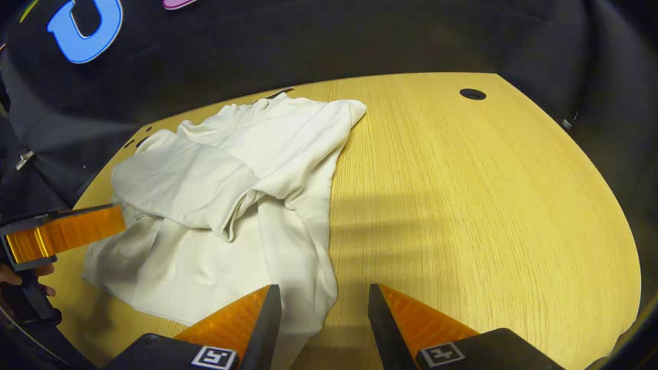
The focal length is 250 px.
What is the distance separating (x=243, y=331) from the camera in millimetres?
88

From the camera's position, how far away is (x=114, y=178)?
0.340 meters

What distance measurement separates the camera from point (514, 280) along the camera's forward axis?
165 mm

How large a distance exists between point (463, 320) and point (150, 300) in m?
0.324

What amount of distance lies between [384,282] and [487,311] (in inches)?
4.02

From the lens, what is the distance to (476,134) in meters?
0.320

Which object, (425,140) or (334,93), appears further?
(334,93)

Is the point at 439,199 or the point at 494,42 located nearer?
the point at 439,199

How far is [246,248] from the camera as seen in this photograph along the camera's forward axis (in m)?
0.247

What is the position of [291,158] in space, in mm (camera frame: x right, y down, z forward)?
(-43, -34, 281)

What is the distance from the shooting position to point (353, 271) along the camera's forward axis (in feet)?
0.699

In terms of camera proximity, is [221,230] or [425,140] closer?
[221,230]

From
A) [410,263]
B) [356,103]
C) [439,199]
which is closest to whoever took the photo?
[410,263]

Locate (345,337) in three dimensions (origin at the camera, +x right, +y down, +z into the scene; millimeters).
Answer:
(15, 142, 166)

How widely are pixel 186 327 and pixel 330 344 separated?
147 mm

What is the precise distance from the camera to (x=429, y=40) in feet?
1.367

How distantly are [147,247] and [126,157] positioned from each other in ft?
1.590

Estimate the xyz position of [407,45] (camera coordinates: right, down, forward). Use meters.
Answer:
(0.173, -0.341, 0.439)

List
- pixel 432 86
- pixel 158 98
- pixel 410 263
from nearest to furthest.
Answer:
pixel 410 263 < pixel 432 86 < pixel 158 98

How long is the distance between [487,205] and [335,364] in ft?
0.765

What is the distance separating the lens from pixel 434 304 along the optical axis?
0.172 metres

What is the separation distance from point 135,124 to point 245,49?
0.519 metres

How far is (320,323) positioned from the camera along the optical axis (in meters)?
0.178
